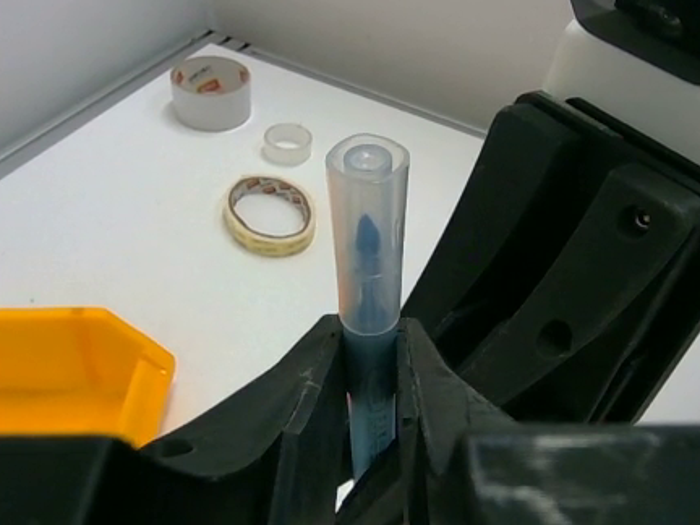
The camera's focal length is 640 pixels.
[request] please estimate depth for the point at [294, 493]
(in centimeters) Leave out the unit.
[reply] 8.5
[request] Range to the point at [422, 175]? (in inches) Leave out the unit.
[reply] 26.4
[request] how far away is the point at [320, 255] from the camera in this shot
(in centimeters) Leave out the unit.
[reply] 57.6
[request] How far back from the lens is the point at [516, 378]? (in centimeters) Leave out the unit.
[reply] 15.2
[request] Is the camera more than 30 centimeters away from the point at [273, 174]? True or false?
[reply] true
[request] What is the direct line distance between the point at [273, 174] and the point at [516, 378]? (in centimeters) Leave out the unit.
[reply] 49.7
